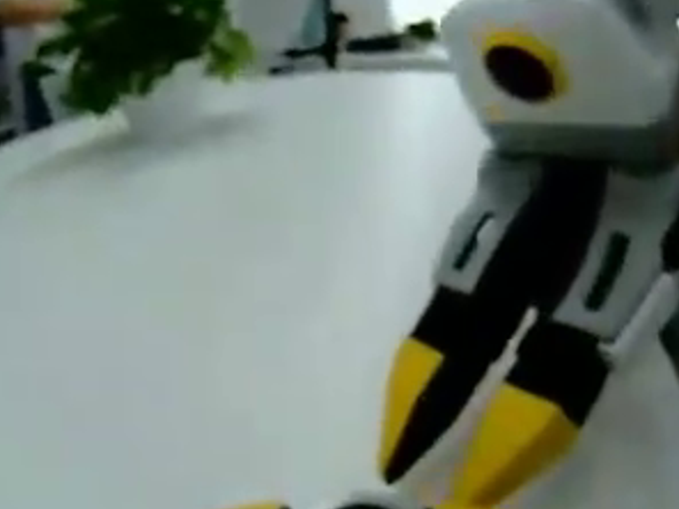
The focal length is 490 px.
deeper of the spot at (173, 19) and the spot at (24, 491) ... The spot at (173, 19).
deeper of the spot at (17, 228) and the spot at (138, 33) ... The spot at (138, 33).
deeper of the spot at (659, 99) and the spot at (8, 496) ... The spot at (8, 496).
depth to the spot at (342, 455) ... 18 cm.
